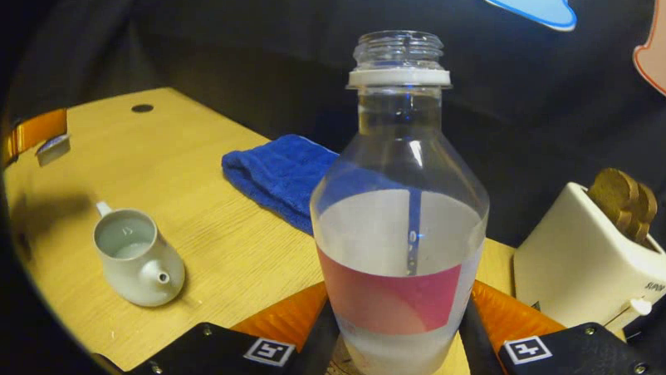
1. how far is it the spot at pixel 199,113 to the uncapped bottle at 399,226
59.3 centimetres
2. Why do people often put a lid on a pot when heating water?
A lid keeps heat in, so the water boils sooner.
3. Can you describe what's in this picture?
A gripper holds a clear plastic bottle over a wooden table with a small pale teapot, a blue cloth and a white toaster with bread in it.
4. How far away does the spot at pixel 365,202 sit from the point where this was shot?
7.8 centimetres
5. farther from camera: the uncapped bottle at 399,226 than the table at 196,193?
no
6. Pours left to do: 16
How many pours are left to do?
16 pours
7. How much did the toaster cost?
The photo can't show what the toaster cost, so I can't tell.
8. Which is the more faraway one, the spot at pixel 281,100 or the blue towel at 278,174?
the spot at pixel 281,100
